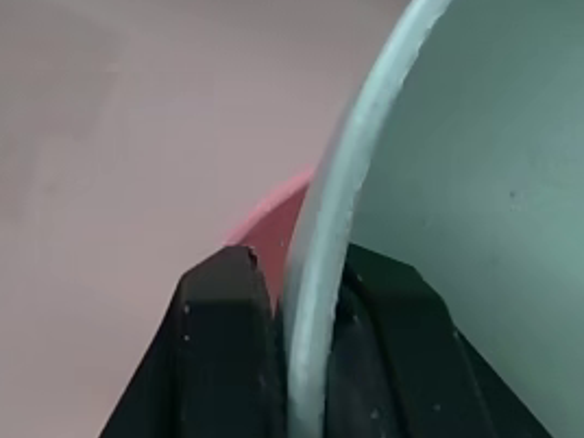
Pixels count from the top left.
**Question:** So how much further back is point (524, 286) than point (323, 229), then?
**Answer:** 1.9 inches

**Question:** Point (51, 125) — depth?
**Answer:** 8.2 inches

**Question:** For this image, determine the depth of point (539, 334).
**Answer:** 4.8 inches

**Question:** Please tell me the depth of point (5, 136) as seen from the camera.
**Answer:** 8.0 inches

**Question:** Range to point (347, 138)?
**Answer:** 2.9 inches

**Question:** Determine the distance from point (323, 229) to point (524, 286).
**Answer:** 2.2 inches

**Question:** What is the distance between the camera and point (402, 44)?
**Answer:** 2.9 inches

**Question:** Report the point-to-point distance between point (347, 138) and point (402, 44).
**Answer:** 0.4 inches

